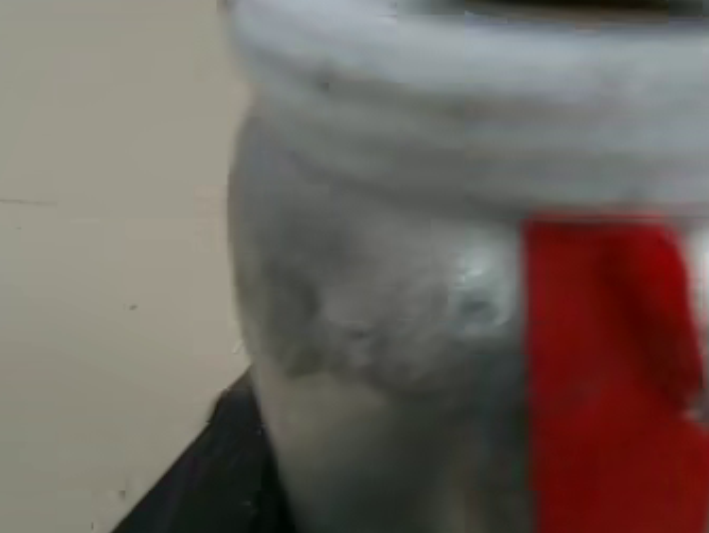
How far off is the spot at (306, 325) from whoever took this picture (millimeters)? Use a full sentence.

The distance from the camera to the spot at (306, 325) is 57 mm.

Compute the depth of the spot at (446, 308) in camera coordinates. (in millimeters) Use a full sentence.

Relative to the camera, the spot at (446, 308) sits at a depth of 53 mm.

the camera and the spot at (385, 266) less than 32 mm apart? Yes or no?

No

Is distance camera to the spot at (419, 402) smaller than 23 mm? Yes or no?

No

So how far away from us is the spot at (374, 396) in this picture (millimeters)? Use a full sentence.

Measured from the camera, the spot at (374, 396) is 55 mm away.

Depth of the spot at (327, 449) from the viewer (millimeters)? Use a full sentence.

From the lens, the spot at (327, 449) is about 59 mm away.

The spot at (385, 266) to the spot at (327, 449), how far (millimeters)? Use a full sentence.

In the real scene, the spot at (385, 266) and the spot at (327, 449) are separated by 14 mm, point to point.

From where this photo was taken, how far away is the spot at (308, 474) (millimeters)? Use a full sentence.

The estimated depth of the spot at (308, 474) from the camera is 61 mm.

